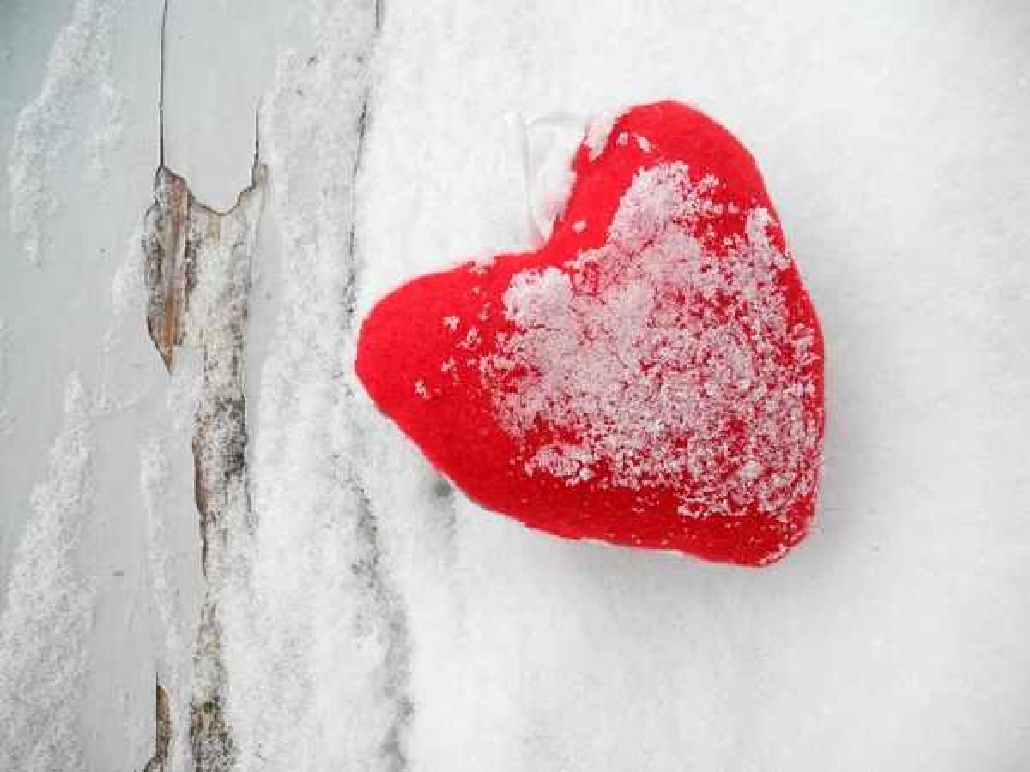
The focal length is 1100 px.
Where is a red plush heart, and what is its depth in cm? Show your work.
Location: (624, 355)
Opposite edges: (380, 407), (812, 314)
Apparent size = √((812 − 380)² + (407 − 314)²) = 442 px
Physical size ≈ 8.4 cm
Distance from the camera = focal length × physical size / apparent size = 1100 × 8.4 / 442 = 20.9 cm
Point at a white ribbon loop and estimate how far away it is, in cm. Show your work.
Location: (538, 156)
Opposite edges: (533, 247), (545, 114)
Apparent size = √((545 − 533)² + (247 − 114)²) = 134 px
Physical size ≈ 2.8 cm
Distance from the camera = focal length × physical size / apparent size = 1100 × 2.8 / 134 = 23.0 cm
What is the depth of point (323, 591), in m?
0.255
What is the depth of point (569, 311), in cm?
21.0
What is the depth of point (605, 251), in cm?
21.1
